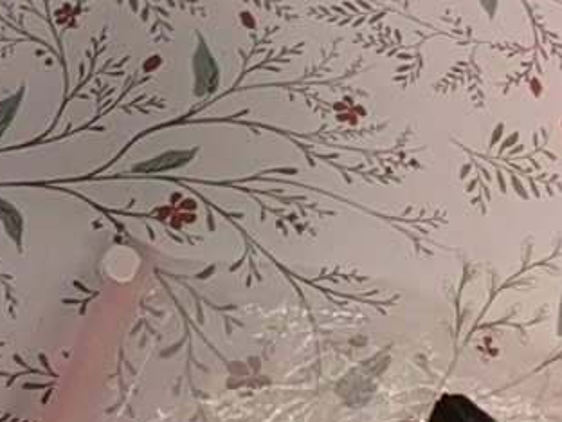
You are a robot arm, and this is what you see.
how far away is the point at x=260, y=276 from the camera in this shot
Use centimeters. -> That's 25.8 centimetres.
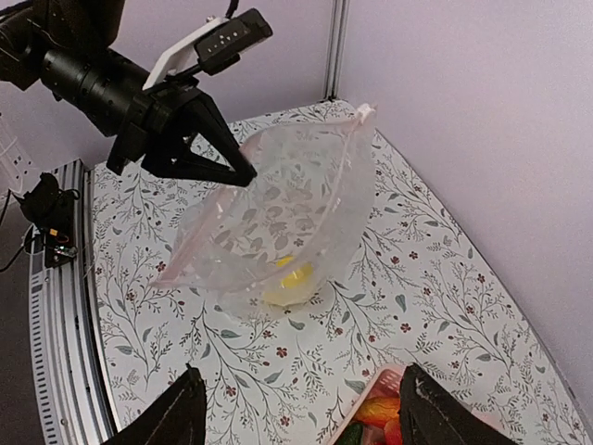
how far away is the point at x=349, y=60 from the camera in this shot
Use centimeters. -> That's 76.4 centimetres.
